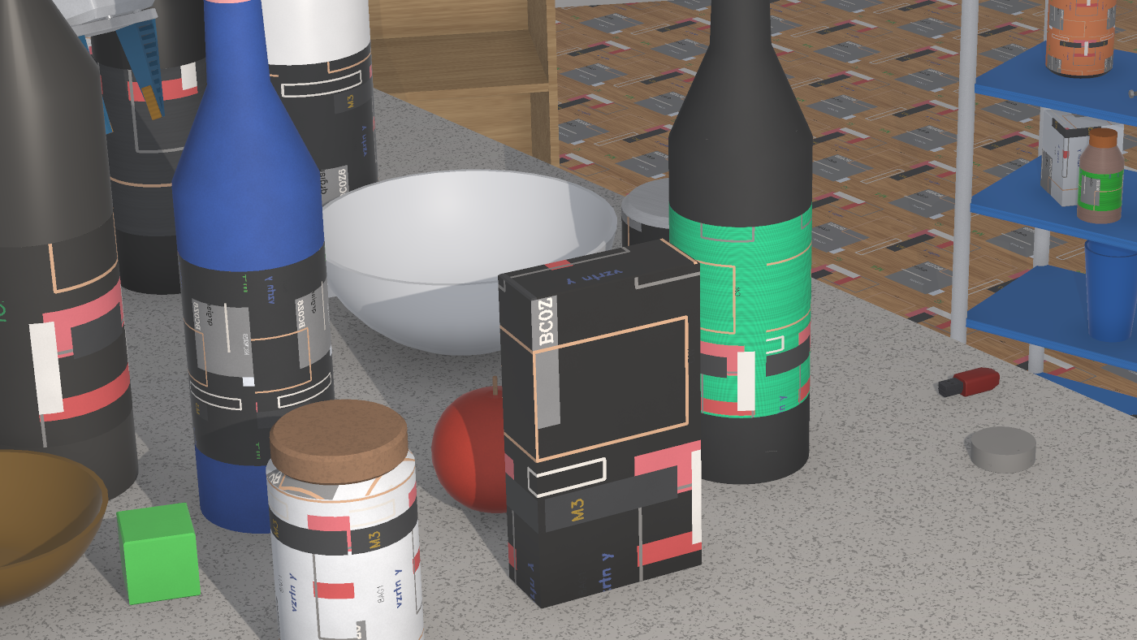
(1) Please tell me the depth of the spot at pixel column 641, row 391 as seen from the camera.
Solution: 1.4 m
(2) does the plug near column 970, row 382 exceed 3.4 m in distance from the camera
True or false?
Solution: false
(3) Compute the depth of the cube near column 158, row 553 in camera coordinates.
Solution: 1.4 m
